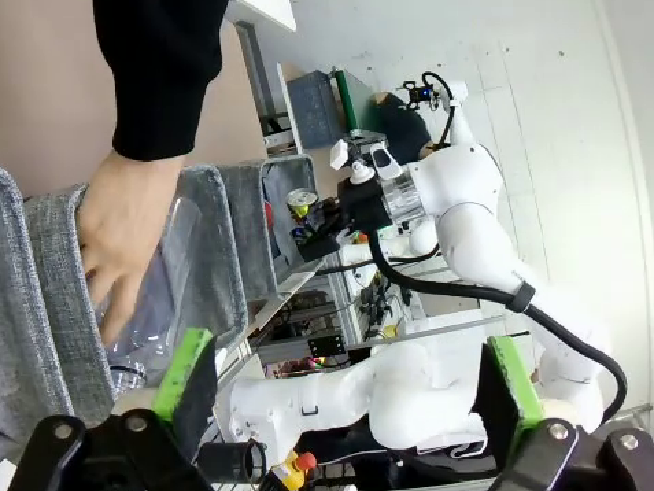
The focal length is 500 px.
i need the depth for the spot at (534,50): 3.21 m.
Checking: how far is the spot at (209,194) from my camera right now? 0.72 m.
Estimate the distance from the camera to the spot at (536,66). 3.23 m.
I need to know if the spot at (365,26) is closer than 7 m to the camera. Yes.
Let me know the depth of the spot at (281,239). 1.08 m.
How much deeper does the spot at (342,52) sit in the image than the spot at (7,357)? 3.08 m.
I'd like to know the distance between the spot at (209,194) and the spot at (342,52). 3.02 m.
